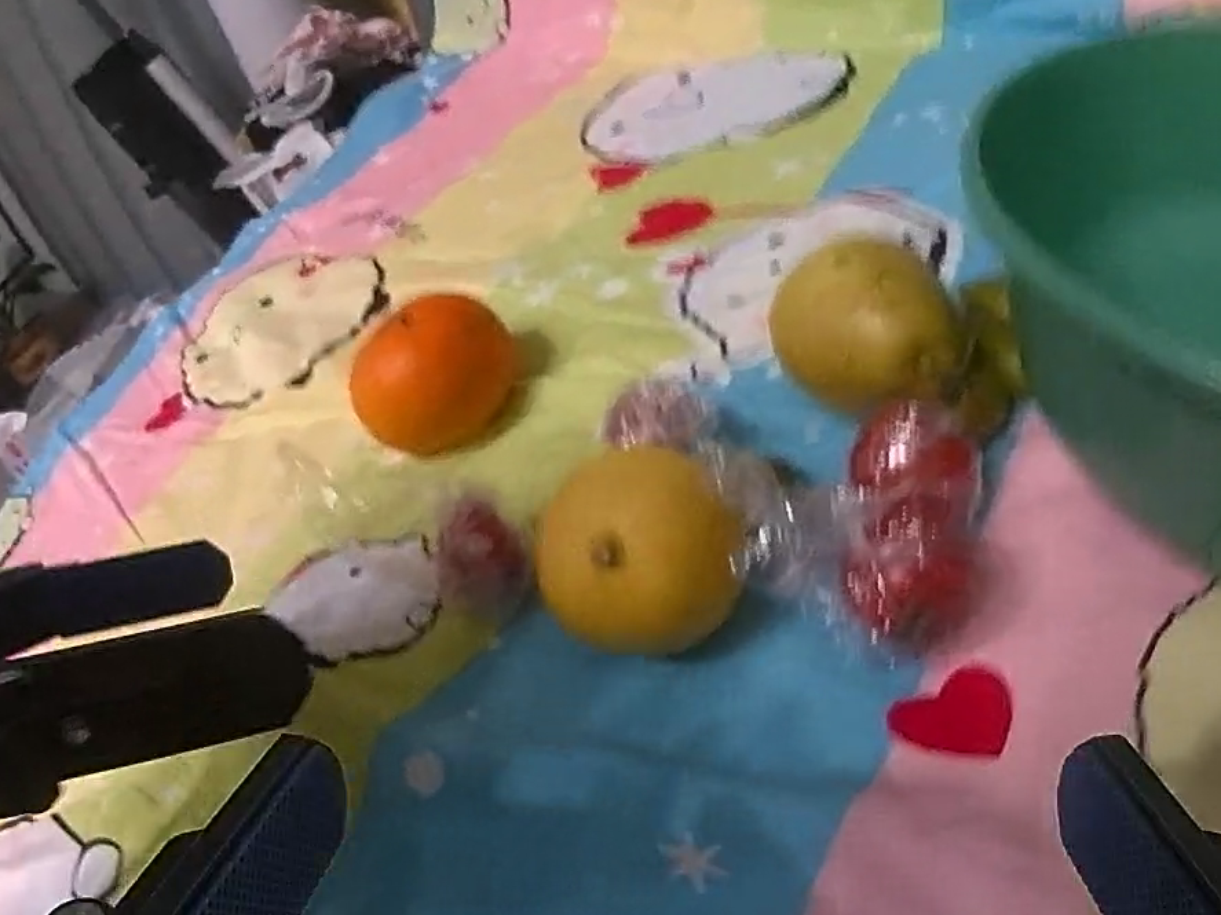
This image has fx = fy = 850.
To shift a zoomed-in viewing window from the vacuum over to the yellow-green pear, would the window move left or right? right
Suppose a gust pushed the yellow citrus fruit seen at column 639, row 549 leftward in the camera's view. Would that bring it nearer to the yellow-green pear side to side? no
Assuming identical actual sizes, which would cover more pixels: the yellow-green pear or the vacuum? the yellow-green pear
If the vacuum is struck on the side facing toward the yellow citrus fruit seen at column 639, row 549, which way does it get knocked from the camera's view, left or right? left
Suppose someone stood far beyond both objects, looking straight back toward the camera. Which would be nearer to them, the vacuum or the yellow-green pear? the vacuum
